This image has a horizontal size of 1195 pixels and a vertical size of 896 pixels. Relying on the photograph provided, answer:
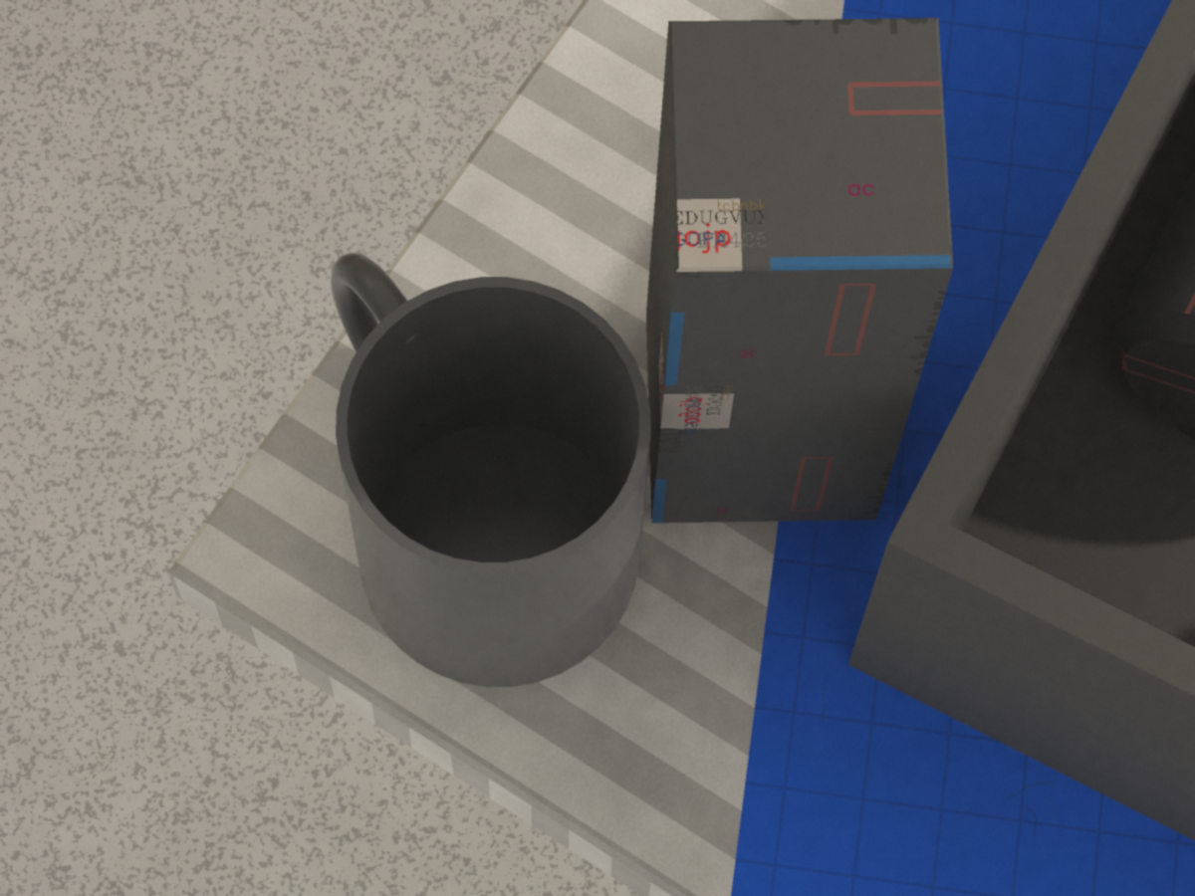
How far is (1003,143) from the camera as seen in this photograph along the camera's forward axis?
40.55 inches

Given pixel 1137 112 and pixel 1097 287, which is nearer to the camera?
pixel 1137 112

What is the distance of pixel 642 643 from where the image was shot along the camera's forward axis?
3.201 ft

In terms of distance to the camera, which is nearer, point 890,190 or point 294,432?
point 890,190

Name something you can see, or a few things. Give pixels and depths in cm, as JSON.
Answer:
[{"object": "box", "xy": [793, 263], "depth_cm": 80.0}]

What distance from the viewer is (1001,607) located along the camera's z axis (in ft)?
2.829

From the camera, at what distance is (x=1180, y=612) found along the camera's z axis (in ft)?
3.208

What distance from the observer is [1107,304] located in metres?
1.010

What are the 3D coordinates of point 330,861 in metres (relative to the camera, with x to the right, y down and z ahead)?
(-0.141, 0.217, 1.743)

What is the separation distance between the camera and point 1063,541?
38.76 inches

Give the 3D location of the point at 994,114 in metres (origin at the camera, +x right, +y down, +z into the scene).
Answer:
(0.124, -0.104, 1.033)

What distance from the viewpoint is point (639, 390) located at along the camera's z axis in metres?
0.880

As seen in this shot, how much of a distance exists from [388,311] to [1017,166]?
0.754 ft

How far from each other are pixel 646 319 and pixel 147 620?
83.3 centimetres

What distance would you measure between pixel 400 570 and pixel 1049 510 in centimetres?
21.2

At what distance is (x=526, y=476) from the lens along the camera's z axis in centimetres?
98.8

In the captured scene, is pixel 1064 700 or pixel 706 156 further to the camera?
pixel 1064 700

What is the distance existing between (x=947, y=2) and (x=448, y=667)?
26.9 cm
